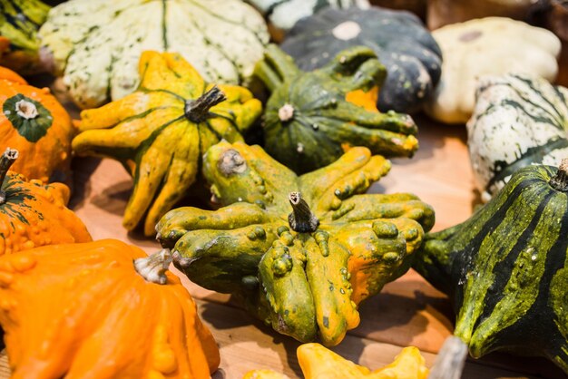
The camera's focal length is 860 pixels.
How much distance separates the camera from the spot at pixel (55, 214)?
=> 41.9 cm.
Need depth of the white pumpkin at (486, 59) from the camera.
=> 58.0 cm.
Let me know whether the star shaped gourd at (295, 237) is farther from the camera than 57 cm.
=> Nope.
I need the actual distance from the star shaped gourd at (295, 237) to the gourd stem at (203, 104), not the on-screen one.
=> 9.3 cm.
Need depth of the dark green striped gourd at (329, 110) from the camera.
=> 48.6 cm.
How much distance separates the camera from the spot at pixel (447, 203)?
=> 52.1 cm.
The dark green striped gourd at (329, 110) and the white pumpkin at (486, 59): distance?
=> 15.1 cm.
